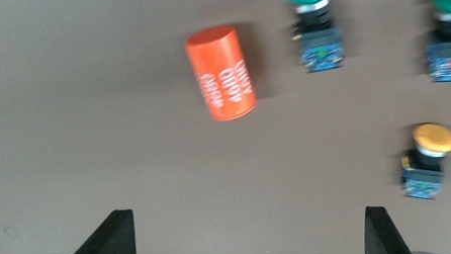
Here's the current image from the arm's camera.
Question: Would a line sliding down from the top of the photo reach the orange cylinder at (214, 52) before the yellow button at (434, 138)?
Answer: Yes.

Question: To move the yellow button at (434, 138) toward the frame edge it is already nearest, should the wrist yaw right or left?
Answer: Left.

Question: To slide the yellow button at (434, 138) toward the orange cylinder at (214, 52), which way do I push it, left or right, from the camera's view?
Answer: Left.

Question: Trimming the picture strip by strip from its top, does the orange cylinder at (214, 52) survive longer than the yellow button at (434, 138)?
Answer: No.

